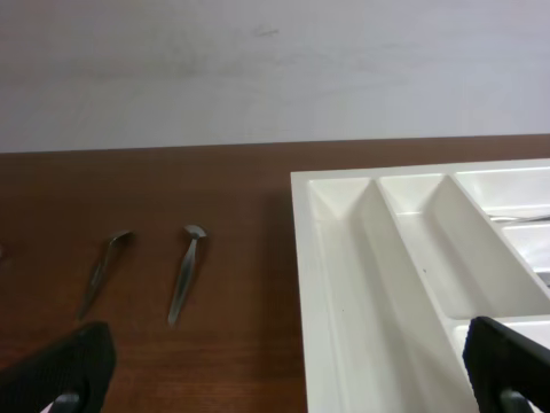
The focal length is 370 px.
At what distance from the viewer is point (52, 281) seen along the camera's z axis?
0.370 meters

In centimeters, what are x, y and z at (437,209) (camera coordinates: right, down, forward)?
(18.1, 0.3, 40.6)

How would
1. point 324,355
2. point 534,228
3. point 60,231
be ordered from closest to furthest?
point 324,355 → point 534,228 → point 60,231

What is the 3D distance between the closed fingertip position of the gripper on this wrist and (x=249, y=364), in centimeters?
20.2

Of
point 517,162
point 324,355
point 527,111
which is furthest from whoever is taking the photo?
point 527,111

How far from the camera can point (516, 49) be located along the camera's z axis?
1.755 ft

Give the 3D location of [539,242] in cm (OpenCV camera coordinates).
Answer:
(25.0, 3.4, 33.8)

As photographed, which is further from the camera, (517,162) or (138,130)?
(138,130)

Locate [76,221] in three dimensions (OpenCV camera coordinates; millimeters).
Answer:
(-240, 19, 460)

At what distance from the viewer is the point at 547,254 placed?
13.28 inches

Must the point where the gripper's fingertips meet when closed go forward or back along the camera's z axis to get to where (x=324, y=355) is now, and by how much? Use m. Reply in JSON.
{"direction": "forward", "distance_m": 0.124}

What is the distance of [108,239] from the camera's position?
0.425m

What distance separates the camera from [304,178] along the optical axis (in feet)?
1.356

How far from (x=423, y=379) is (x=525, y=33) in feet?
1.737

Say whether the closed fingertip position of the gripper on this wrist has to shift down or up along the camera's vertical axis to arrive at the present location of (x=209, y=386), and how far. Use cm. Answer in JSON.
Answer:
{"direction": "down", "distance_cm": 9.3}

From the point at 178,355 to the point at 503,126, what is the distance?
595mm

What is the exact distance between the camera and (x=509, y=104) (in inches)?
22.61

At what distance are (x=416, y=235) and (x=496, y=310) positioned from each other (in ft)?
0.374

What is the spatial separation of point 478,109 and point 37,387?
0.658m

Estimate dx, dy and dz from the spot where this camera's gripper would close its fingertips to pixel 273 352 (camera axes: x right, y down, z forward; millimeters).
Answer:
(-5, 78, 190)

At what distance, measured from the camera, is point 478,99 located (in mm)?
573

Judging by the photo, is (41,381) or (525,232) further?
(525,232)

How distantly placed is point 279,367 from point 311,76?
44.0cm

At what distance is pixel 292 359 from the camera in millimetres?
278

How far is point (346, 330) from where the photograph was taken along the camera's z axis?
0.982 feet

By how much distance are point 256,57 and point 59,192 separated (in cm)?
34.1
